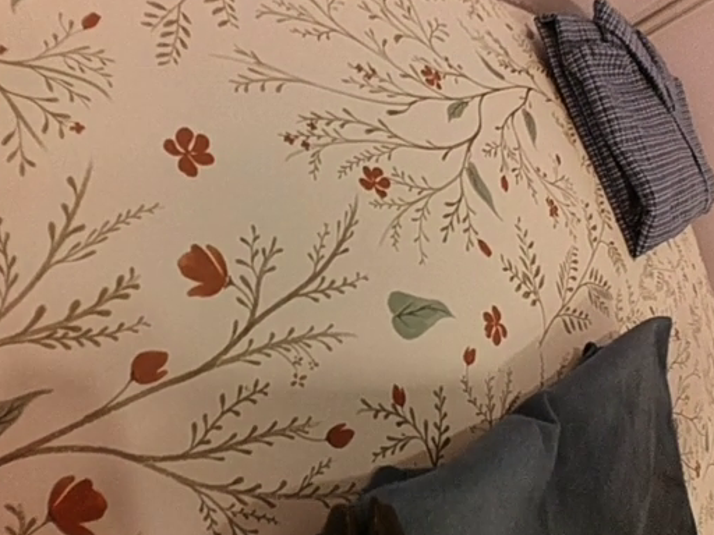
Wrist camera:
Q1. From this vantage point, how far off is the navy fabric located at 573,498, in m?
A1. 0.170m, roughly.

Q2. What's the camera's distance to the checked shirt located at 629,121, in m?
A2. I'd estimate 0.315m.

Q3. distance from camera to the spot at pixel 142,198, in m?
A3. About 0.128m.

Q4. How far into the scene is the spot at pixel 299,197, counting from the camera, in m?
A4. Maybe 0.161m.

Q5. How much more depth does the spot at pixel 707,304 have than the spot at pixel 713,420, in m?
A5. The spot at pixel 707,304 is 0.085m farther back.

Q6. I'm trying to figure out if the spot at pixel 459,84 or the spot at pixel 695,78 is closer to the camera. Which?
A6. The spot at pixel 459,84 sits closer.

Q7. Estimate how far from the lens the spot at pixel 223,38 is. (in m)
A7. About 0.164m.

